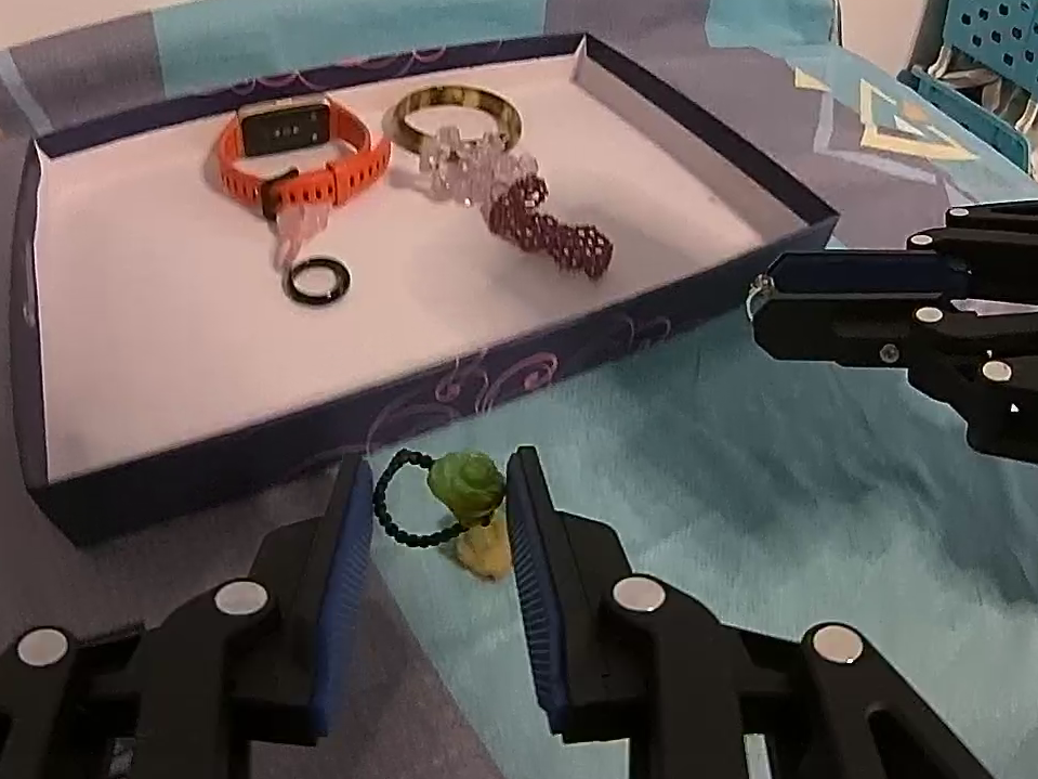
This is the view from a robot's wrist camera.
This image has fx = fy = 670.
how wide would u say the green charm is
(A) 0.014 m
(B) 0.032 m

A

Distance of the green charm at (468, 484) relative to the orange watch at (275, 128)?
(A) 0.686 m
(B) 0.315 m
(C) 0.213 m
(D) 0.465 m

C

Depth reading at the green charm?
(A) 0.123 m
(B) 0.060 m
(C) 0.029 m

A

